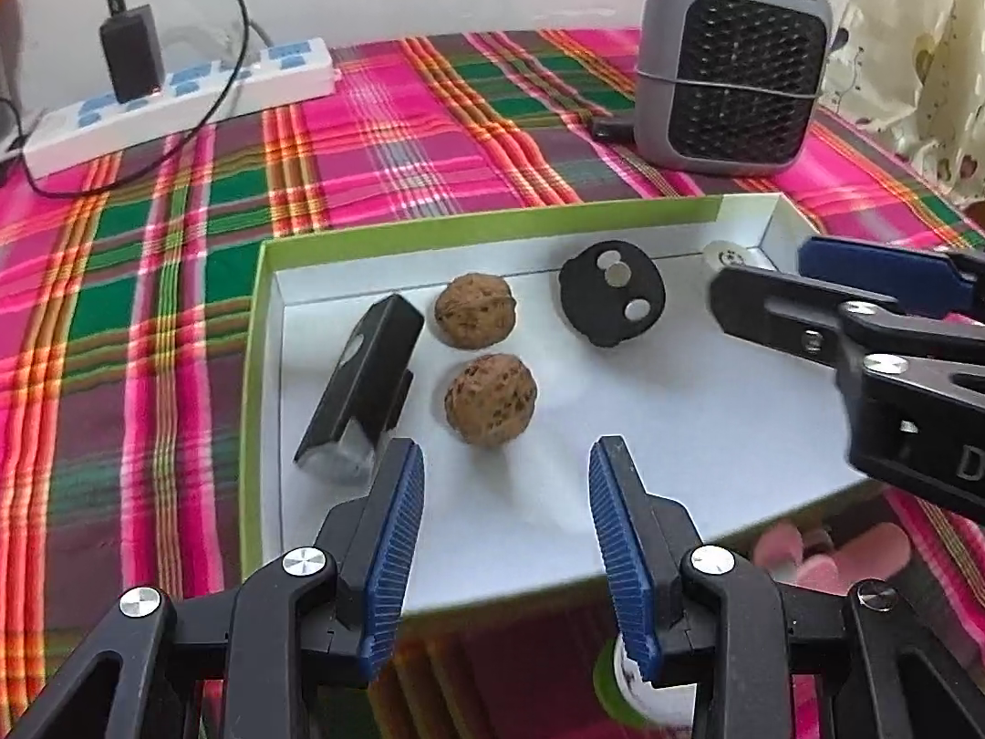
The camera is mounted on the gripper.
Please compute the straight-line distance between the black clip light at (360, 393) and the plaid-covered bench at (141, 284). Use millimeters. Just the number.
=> 152
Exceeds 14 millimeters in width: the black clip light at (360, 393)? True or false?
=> true
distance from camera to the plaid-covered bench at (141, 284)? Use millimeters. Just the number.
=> 231
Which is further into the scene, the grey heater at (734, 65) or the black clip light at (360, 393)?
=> grey heater
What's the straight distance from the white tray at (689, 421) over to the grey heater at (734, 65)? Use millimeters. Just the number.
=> 196
